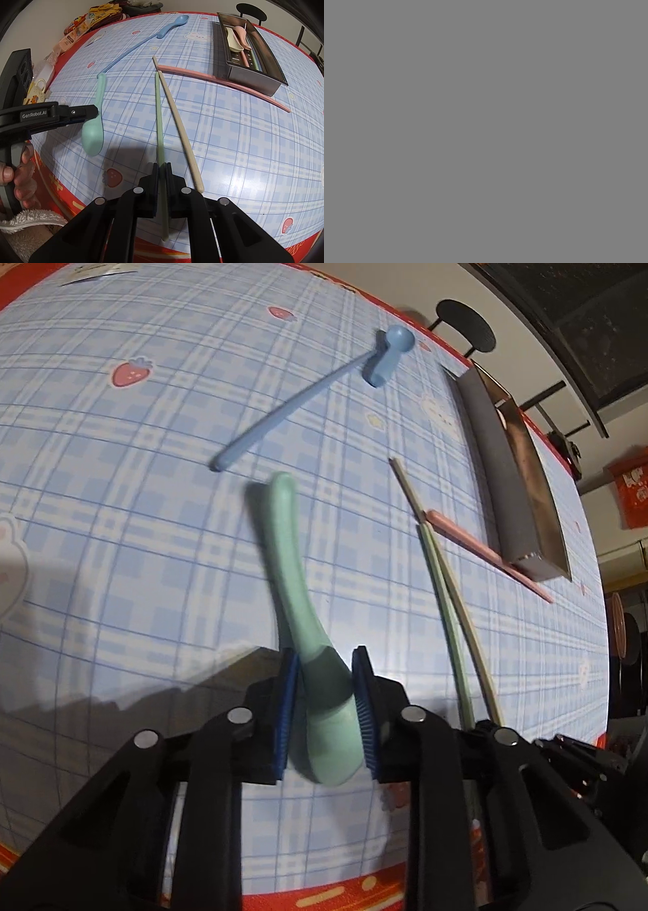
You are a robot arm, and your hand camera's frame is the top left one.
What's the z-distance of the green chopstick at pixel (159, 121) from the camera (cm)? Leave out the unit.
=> 15.0
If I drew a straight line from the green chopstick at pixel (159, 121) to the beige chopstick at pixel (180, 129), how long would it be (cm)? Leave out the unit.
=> 2.9
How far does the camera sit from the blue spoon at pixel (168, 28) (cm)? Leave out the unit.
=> 21.5
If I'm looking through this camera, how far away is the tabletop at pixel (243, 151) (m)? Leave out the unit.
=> 0.117
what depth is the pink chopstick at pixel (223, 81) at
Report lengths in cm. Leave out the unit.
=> 14.6
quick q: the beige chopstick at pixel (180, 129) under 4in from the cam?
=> No
